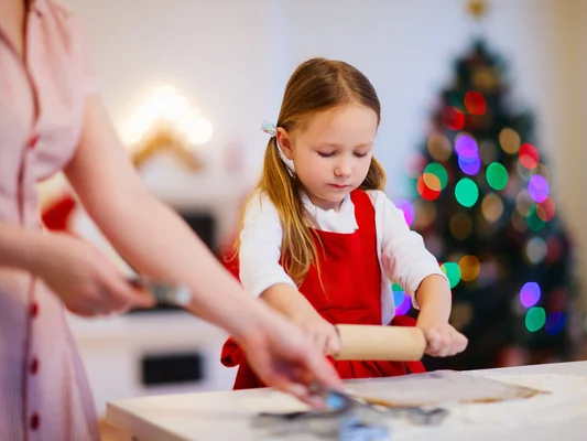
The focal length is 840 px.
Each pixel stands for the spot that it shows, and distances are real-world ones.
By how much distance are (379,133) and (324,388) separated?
382 cm

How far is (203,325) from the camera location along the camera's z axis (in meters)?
4.22

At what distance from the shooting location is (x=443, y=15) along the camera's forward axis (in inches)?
188

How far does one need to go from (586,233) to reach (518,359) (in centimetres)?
123

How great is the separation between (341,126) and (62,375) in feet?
2.27

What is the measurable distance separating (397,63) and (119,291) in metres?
4.06

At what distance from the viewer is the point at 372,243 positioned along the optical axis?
1.55m

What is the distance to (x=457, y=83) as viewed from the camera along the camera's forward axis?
14.6 ft

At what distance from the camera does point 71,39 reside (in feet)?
3.10

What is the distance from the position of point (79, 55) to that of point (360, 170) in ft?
2.03

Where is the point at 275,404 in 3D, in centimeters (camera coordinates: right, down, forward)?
(-2, 23, 106)

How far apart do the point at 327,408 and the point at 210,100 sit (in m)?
3.42

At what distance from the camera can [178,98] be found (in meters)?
4.18

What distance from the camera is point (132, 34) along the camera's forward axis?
13.5ft

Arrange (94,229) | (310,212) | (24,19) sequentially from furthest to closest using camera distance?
(94,229) > (310,212) > (24,19)

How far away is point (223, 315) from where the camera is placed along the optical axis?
3.02ft

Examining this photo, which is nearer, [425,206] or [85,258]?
[85,258]

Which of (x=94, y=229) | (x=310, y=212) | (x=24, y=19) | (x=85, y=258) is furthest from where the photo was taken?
(x=94, y=229)

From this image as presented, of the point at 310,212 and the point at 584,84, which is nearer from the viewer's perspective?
the point at 310,212

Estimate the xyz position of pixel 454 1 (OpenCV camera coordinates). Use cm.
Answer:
(92, -125, 483)

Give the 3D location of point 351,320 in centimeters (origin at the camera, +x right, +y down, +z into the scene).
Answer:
(10, 17, 147)

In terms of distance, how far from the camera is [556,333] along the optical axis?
14.9 feet
